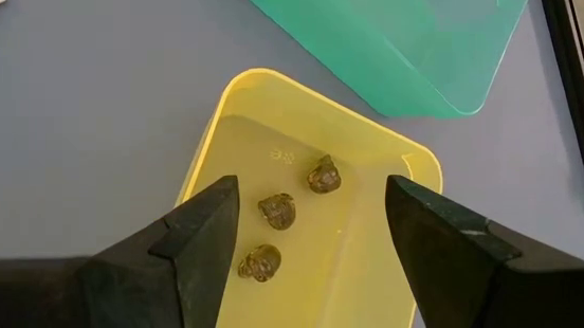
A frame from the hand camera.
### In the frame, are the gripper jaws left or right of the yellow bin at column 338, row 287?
left

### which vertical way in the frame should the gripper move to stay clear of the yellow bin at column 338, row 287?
up

